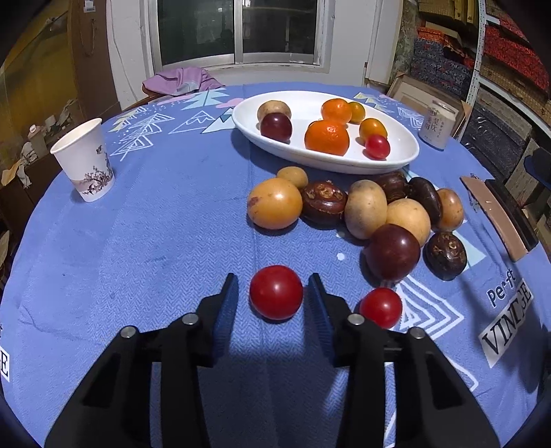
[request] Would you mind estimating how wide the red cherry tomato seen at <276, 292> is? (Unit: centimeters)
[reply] Maybe 2.9 cm.
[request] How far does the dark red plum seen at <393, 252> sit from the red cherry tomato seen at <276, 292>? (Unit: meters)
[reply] Just about 0.076 m.
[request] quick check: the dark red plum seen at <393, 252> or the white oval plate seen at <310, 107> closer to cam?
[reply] The dark red plum is the nearer one.
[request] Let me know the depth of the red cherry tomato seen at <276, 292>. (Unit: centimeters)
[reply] 10.5 cm.
